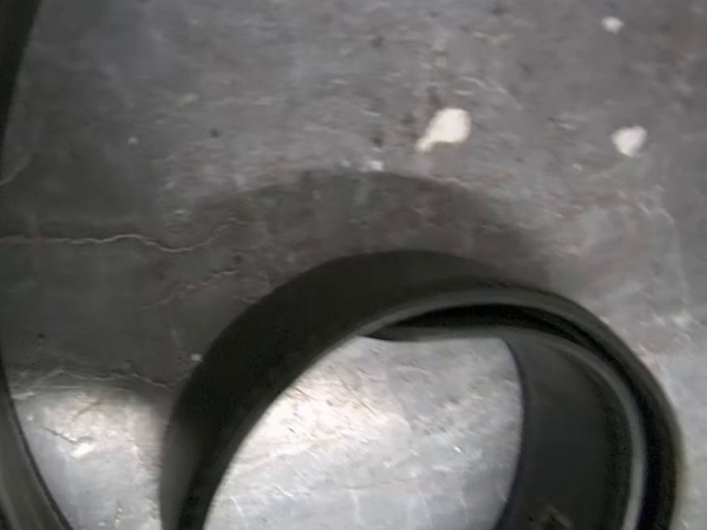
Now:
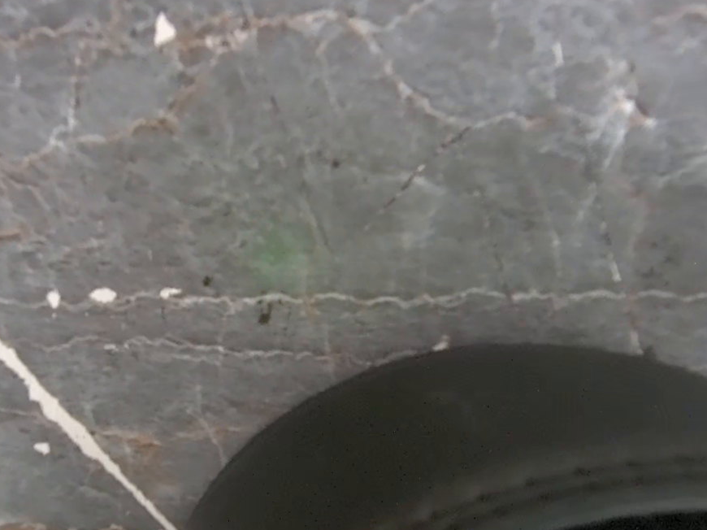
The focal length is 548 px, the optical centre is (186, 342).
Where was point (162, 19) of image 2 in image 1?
out of view
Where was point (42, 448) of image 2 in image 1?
out of view
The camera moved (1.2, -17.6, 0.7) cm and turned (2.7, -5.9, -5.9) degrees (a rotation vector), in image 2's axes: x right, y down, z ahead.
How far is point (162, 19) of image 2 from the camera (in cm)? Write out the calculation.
Same point in image 1: out of view, so can't triangulate
Depth ≈ 6.9 cm
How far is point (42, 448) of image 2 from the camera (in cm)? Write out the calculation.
Same point in image 1: out of view, so can't triangulate
Depth ≈ 8.2 cm
